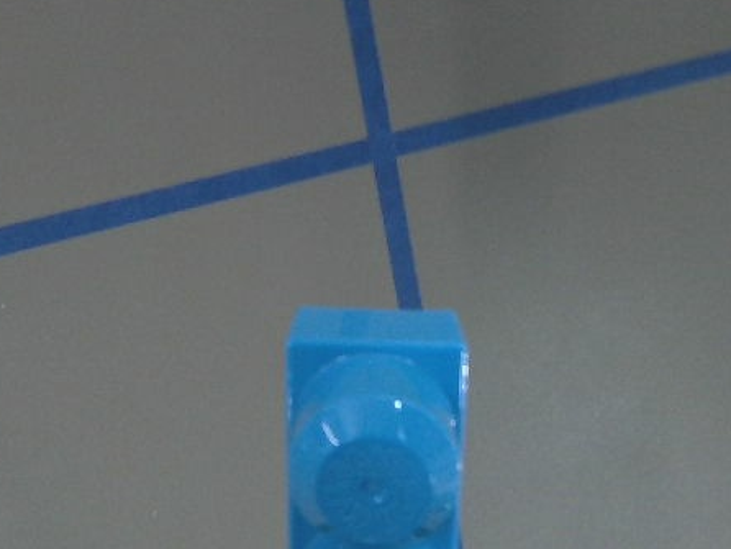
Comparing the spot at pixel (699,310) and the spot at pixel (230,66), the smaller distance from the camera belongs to the spot at pixel (230,66).
